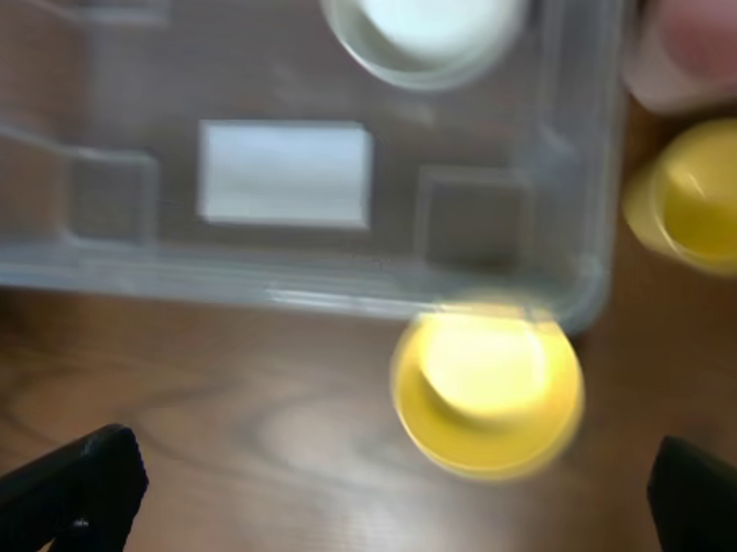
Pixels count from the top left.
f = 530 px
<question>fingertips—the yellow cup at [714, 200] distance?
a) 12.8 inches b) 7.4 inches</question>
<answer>a</answer>
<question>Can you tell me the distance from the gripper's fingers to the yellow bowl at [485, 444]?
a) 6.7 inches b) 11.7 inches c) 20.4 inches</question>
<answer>b</answer>
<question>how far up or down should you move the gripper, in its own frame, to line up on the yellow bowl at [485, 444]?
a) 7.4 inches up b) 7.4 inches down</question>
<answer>b</answer>
